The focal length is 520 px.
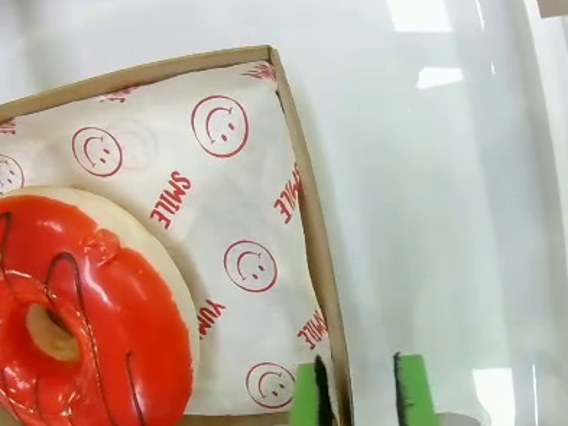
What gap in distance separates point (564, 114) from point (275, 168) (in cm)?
8.4

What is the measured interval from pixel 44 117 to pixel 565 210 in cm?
16.3

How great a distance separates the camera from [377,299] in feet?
0.530

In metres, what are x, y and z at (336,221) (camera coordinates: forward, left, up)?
(0.155, -0.015, -0.003)

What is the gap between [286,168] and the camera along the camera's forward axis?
15.0 centimetres

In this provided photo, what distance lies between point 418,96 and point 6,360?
0.517ft

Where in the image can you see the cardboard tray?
(320, 236)

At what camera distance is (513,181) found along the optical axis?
144 mm

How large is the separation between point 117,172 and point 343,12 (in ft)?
0.276

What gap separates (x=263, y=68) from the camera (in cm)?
14.0

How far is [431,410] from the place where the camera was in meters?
0.112

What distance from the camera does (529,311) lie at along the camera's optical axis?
0.154 m

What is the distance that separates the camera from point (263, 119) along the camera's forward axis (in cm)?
14.6

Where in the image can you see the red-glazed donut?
(70, 321)

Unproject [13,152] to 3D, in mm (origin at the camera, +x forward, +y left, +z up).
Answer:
(163, 92, 22)

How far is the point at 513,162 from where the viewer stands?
14.2 centimetres
